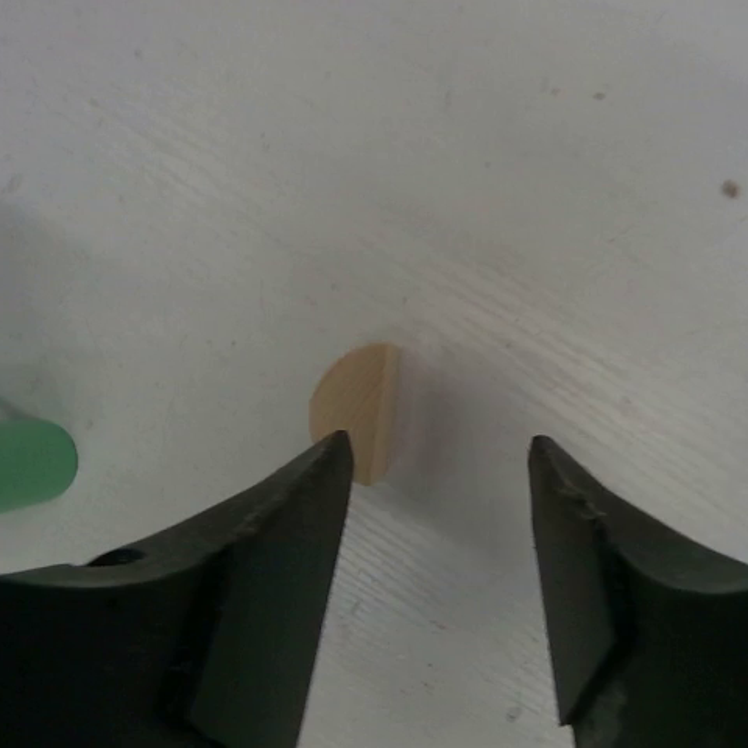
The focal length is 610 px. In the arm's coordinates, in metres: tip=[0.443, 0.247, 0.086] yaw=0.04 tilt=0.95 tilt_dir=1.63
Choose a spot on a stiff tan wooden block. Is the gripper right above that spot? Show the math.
Stiff tan wooden block: pixel (351, 401)
Where the gripper would land: (452, 441)
Offset right in the image ≈ -0.029 m
Offset up in the image ≈ 0.013 m
Image right, in the arm's axes = (cos(yaw), sin(yaw)) = (cos(0.04), sin(0.04)) = (0.999, 0.040)
Image up, in the arm's axes = (-sin(yaw), cos(yaw)) = (-0.040, 0.999)
Move = offset right * image right + offset up * image up = -0.029 * (0.999, 0.040) + 0.013 * (-0.040, 0.999) = (-0.029, 0.012) m
New position = tip + move = (0.443, 0.247) + (-0.029, 0.012) = (0.414, 0.259) m
Length of the move = sqrt((-0.029)^2 + 0.012^2) = 0.031 m
Lined up (within 0.02 m)? 0.031 >= 0.02, so no
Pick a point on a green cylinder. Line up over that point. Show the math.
Green cylinder: pixel (19, 460)
Where the gripper would land: (452, 441)
Offset right in the image ≈ -0.133 m
Offset up in the image ≈ -0.006 m
Image right, in the arm's axes = (cos(yaw), sin(yaw)) = (cos(0.04), sin(0.04)) = (0.999, 0.040)
Image up, in the arm's axes = (-sin(yaw), cos(yaw)) = (-0.040, 0.999)
Move = offset right * image right + offset up * image up = -0.133 * (0.999, 0.040) + (-0.006) * (-0.040, 0.999) = (-0.133, -0.011) m
New position = tip + move = (0.443, 0.247) + (-0.133, -0.011) = (0.310, 0.236) m
Length of the move = sqrt((-0.133)^2 + (-0.011)^2) = 0.133 m
Already lined up (within 0.02 m)? 0.133 >= 0.02, so no
